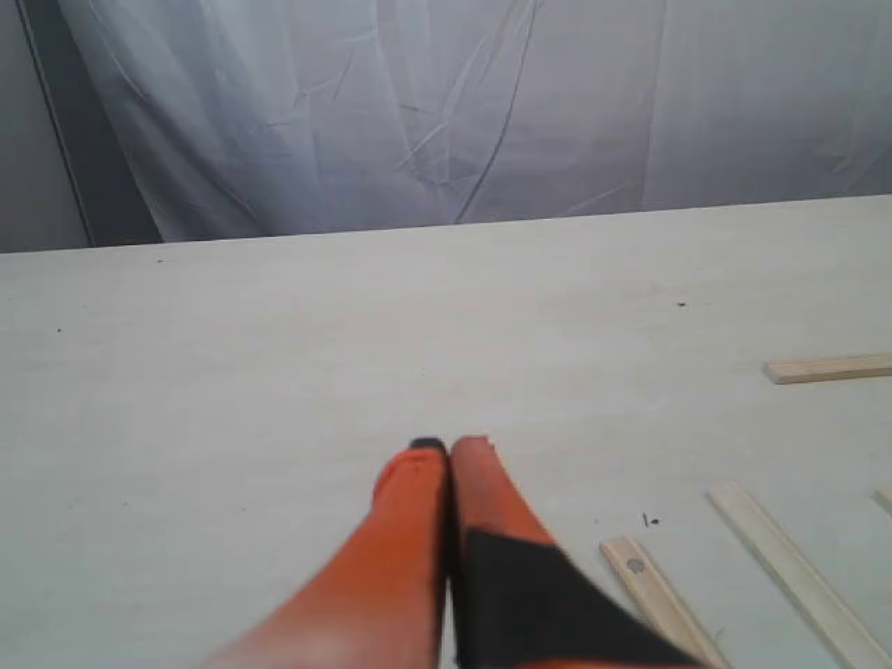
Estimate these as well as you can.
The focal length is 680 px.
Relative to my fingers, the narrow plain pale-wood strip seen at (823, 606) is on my right.
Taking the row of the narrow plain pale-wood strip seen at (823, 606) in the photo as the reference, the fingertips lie above it.
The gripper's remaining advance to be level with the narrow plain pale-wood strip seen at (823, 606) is 141 mm.
